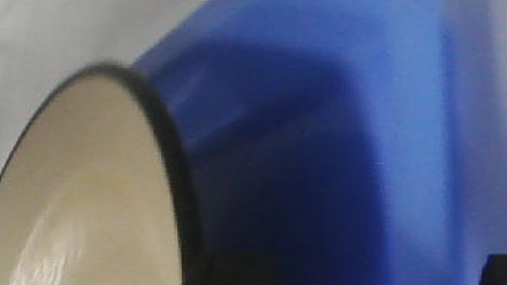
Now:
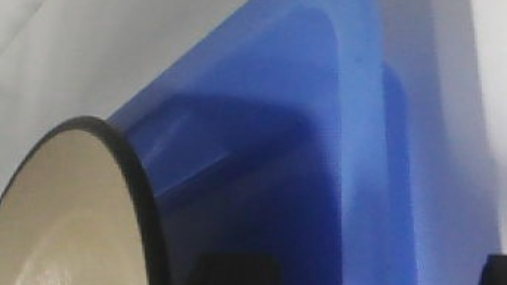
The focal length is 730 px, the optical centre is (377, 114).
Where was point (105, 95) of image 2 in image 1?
[119, 51]
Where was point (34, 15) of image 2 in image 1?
out of view
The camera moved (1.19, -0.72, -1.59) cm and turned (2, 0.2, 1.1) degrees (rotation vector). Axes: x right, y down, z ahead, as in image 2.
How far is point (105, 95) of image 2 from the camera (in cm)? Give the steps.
Same point in image 1: (119, 51)
Lens distortion: small
Corrected for the turn = (119, 51) rotated by (-2, -0.2, -1.1) degrees = (116, 82)
Parallax in y = 82 − 95 = -13 px
Pixels from centre = 82 − 114 = -32 px
Depth = (focal length × move down − pixels from centre × move ahead) ÷ parallax = (730 × (-0.72) − (-32) × (-1.59)) ÷ (-13) = (-525.6 − 50.88) ÷ (-13) = -576.48 ÷ (-13) = 44.3 cm
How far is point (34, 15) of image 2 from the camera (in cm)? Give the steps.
Same point in image 1: out of view, so can't triangulate
Depth by eye ≈ 64.2 cm
